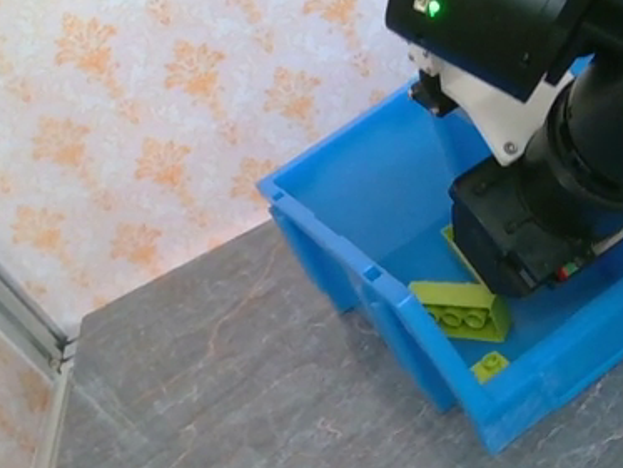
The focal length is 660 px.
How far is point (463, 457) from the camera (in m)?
0.367
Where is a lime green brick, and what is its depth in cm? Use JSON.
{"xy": [463, 310], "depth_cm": 41.2}
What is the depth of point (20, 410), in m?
0.646
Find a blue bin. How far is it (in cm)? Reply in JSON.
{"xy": [358, 206], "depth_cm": 49.9}
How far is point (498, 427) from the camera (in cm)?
32.0
